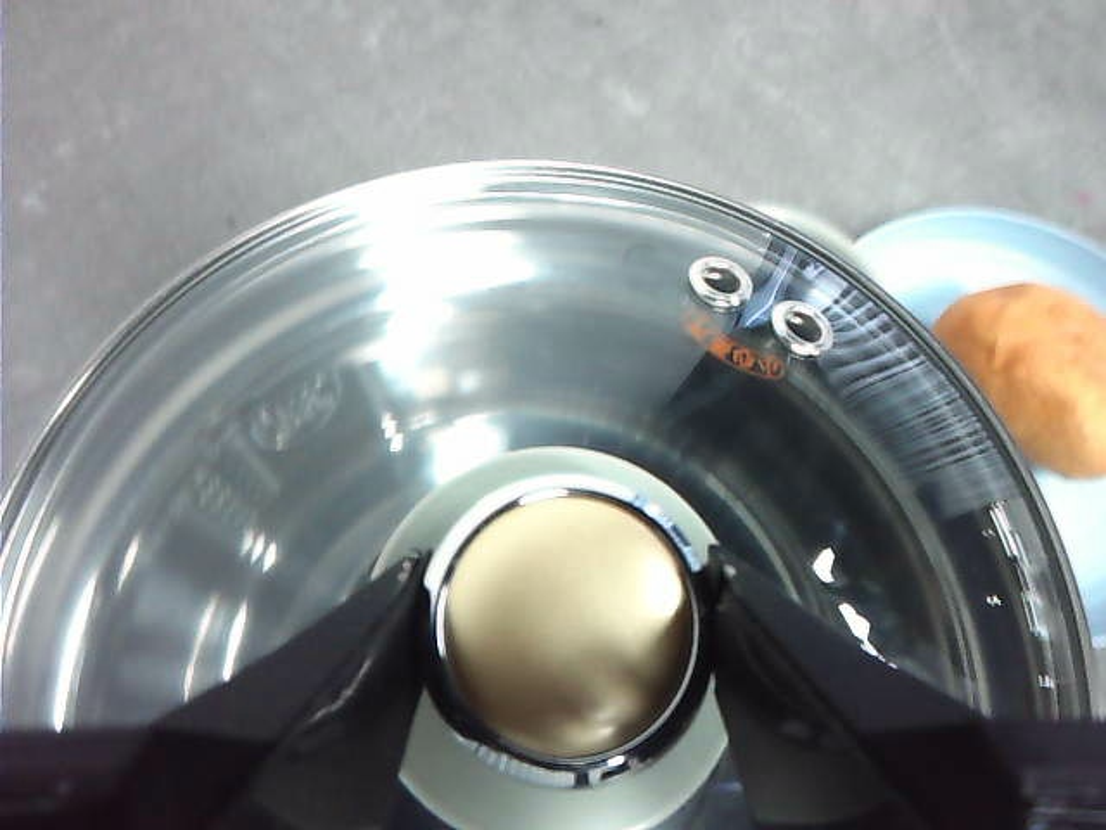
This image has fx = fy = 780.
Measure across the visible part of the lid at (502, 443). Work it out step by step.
True size: about 21.2 cm
Edge pixels: (39, 449), (1005, 437)
Size in the image = sqrt((1005 - 39)^2 + (449 - 437)^2) = 966 px
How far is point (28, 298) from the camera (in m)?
0.348
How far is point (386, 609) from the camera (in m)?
0.108
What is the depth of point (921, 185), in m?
0.415
